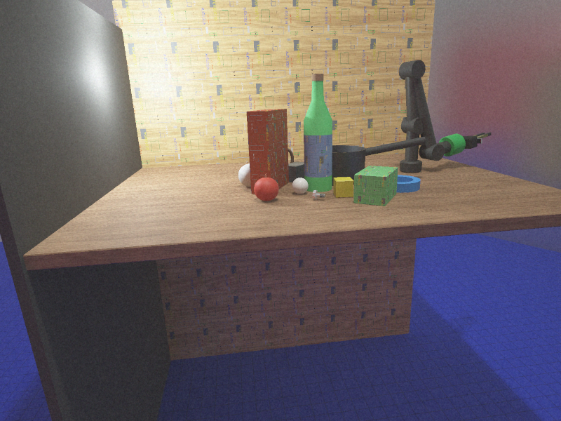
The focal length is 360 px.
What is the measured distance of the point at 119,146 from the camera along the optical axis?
46.95 inches

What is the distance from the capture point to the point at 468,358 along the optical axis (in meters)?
1.673

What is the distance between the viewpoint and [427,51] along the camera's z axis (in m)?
1.477

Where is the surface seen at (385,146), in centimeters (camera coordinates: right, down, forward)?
(30.6, -18.7, 105.9)

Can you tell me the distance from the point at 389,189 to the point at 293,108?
75.0 cm

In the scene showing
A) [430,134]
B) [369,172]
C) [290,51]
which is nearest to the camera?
[369,172]

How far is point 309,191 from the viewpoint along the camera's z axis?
3.244ft

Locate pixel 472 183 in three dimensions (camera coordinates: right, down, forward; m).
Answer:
(0.534, -0.075, 1.011)

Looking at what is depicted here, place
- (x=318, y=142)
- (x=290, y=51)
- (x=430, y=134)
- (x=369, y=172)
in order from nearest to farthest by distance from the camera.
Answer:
(x=369, y=172) → (x=318, y=142) → (x=430, y=134) → (x=290, y=51)

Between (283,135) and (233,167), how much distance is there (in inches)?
16.25

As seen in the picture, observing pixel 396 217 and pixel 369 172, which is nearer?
pixel 396 217

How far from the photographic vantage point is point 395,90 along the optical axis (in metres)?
1.505

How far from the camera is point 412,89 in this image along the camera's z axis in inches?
43.50

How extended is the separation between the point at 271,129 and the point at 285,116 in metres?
0.117

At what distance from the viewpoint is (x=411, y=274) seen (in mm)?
1768

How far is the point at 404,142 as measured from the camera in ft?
3.436

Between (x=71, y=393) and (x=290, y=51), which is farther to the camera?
(x=290, y=51)

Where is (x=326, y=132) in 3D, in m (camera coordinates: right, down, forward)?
(0.119, -0.202, 0.937)

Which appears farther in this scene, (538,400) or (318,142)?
(538,400)

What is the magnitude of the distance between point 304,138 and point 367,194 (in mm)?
238

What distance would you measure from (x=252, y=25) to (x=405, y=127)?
697mm

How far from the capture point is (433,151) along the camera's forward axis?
114.2cm

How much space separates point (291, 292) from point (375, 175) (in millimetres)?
1020
